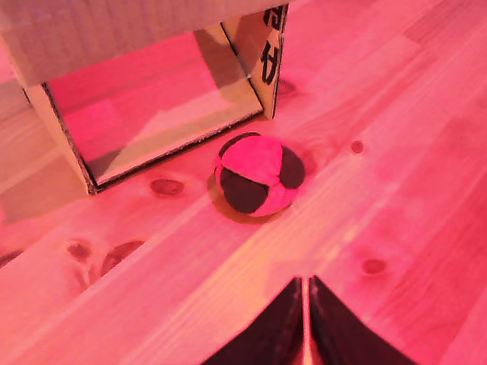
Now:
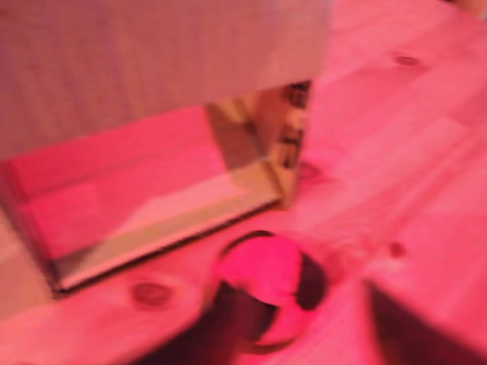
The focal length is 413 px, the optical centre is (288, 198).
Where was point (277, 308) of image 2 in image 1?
[267, 187]
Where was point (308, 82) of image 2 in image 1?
[283, 6]
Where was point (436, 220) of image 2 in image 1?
[389, 123]
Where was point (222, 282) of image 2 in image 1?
[224, 169]
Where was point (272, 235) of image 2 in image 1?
[259, 135]
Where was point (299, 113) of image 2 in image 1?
[275, 34]
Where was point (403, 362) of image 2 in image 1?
on the gripper
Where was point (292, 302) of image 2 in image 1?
[278, 182]
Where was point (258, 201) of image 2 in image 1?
[244, 112]
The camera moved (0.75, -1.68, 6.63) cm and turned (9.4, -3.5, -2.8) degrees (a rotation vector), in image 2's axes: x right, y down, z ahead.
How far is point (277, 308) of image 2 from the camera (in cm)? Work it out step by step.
Same point in image 1: (267, 187)
Lens distortion: small
With the camera's turn undone = (267, 187) rotated by (-9.4, 3.5, 2.8) degrees = (291, 255)
Shift in y = 255 - 308 = -53 px
Pixels from centre = 255 - 198 = 57 px
Depth = (focal length × move down - pixels from centre × move ahead) / shift = (413 × (-1.68) - 57 × 6.63) / (-53) = (-693.84 - 377.91) / (-53) = -1071.75 / (-53) = 20.2 cm
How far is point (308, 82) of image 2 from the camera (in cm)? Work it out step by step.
Same point in image 1: (283, 6)
Lens distortion: small
With the camera's turn undone = (283, 6) rotated by (-9.4, 3.5, 2.8) degrees = (315, 84)
Shift in x = 315 - 308 = 7 px, too small to triangulate
Estimated depth ≈ 21.2 cm
